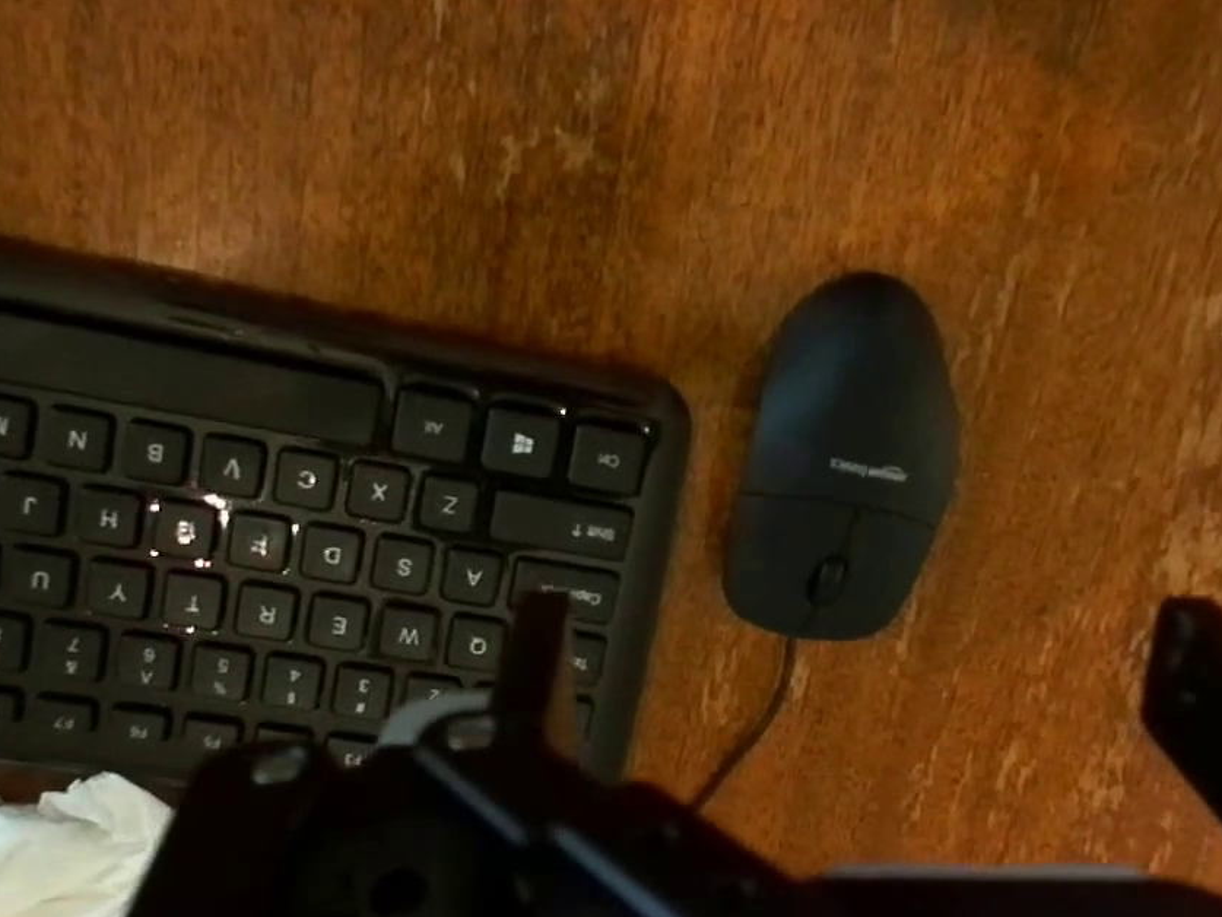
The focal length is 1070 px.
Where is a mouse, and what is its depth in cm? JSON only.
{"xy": [859, 427], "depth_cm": 28.7}
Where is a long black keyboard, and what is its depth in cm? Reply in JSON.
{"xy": [180, 485], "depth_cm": 27.8}
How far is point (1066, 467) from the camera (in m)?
0.328
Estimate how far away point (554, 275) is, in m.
0.293
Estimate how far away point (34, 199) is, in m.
0.271
